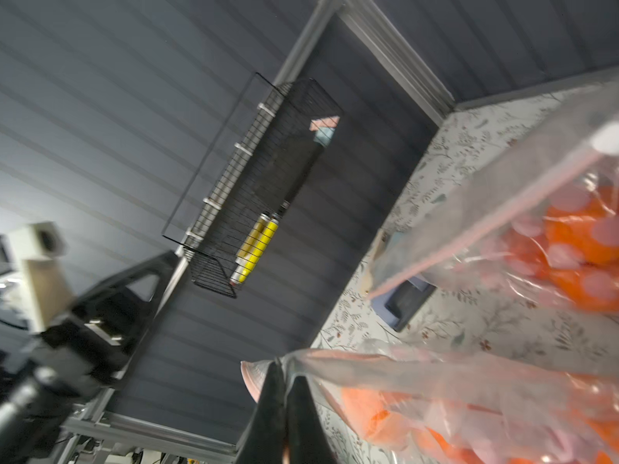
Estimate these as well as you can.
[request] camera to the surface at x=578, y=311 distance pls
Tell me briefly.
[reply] Roughly 32.6 cm.
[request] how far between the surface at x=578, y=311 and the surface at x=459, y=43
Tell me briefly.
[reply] Looks like 47.9 cm.
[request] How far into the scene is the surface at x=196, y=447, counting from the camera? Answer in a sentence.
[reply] The depth is 63.5 cm.
